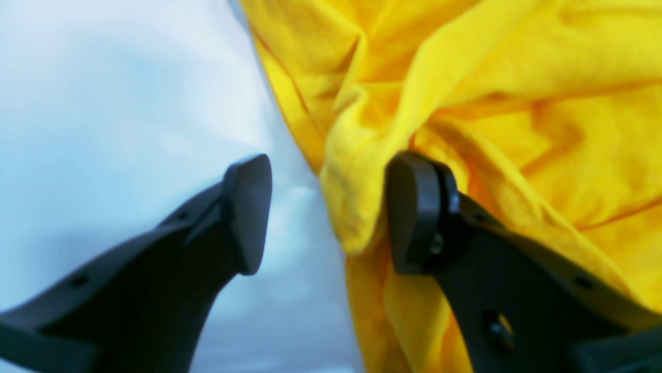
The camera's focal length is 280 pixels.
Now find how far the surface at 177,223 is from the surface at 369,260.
I get 0.07 m.
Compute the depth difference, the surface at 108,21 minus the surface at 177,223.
Roughly 0.05 m farther from the camera.
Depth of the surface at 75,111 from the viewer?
Estimated at 0.14 m.
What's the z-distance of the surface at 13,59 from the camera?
Roughly 0.14 m from the viewpoint.
